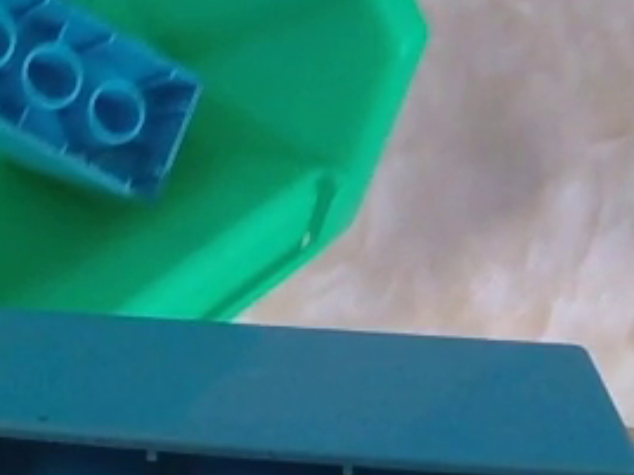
1. Checking: how far is the surface at (x=292, y=187) from my camera right now?
a: 83 millimetres b: 128 millimetres c: 198 millimetres
c
2. What's the depth to the surface at (x=441, y=176)?
a: 286 millimetres b: 492 millimetres c: 167 millimetres d: 97 millimetres
a
3. What distance separates the surface at (x=173, y=384) from the surface at (x=57, y=358)?
a: 11 millimetres b: 24 millimetres
a
